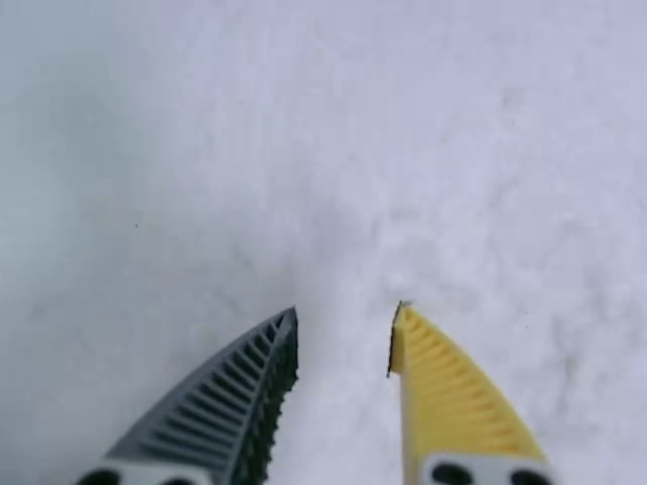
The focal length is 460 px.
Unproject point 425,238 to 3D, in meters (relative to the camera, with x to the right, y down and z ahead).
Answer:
(0.040, 0.001, 0.165)

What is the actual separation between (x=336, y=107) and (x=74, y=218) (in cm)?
10.7

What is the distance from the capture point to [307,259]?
6.52 inches

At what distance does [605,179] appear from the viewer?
6.44 inches

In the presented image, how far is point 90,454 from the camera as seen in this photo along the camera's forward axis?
6.43 inches

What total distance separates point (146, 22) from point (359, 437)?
176 millimetres

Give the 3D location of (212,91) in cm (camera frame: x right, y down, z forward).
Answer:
(-3.8, -5.5, 17.6)

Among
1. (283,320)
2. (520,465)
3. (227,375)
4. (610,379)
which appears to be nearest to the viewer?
(520,465)

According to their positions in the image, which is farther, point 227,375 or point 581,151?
point 581,151

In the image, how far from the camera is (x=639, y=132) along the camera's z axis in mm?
164

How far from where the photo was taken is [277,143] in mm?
171

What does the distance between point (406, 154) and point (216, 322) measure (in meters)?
0.09

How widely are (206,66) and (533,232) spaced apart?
136 mm

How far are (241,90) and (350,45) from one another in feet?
0.15

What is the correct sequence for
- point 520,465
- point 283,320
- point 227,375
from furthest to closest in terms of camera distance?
point 283,320
point 227,375
point 520,465

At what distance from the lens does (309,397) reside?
0.16 metres

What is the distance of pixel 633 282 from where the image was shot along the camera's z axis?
0.522 ft

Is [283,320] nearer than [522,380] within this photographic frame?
Yes

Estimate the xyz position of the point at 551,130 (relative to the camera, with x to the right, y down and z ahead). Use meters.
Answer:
(0.086, -0.038, 0.166)

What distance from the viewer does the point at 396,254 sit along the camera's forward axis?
164mm

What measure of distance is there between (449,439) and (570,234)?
0.350 feet

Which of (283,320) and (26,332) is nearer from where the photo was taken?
(283,320)

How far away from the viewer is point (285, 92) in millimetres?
174
